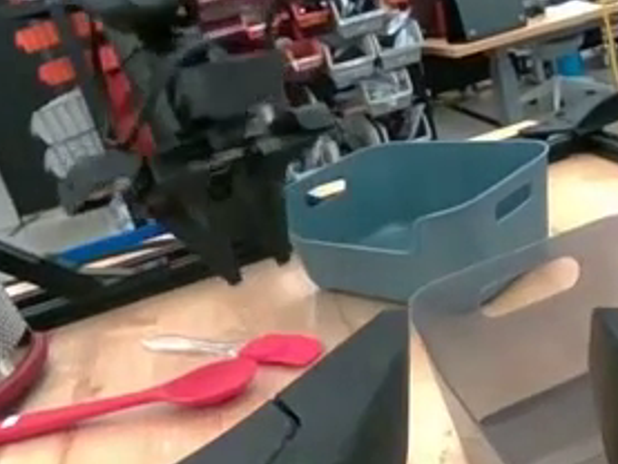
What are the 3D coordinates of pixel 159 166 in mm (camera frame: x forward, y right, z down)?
(454, -87, -40)

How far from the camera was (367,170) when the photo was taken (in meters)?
0.640

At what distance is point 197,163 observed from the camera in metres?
0.461

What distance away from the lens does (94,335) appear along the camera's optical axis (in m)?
0.645

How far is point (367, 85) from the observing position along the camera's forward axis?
2.302 m

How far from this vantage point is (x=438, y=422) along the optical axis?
0.385 m

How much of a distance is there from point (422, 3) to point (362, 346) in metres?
2.382

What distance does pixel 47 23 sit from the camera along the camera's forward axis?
2725 millimetres

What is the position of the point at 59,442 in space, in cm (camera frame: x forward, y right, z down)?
(49.2, -15.4, 13.3)

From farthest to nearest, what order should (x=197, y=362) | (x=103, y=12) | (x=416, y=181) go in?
1. (x=416, y=181)
2. (x=197, y=362)
3. (x=103, y=12)

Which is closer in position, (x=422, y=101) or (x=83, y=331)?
(x=83, y=331)

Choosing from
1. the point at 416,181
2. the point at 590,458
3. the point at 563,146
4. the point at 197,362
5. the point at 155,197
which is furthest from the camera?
the point at 563,146

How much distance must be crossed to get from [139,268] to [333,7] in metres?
1.723

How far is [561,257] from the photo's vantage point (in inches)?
14.23

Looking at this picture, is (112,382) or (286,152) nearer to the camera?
(286,152)

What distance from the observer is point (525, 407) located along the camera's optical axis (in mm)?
367

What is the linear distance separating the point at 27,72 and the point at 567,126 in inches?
144.15

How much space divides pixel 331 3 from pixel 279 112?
185.1cm

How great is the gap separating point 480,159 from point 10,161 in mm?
3820

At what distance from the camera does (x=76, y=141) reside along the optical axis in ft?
9.256

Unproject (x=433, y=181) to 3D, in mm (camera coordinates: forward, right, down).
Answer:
(613, 108, -43)

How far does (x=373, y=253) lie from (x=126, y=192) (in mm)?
163

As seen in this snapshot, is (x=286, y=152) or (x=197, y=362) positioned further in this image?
(x=197, y=362)
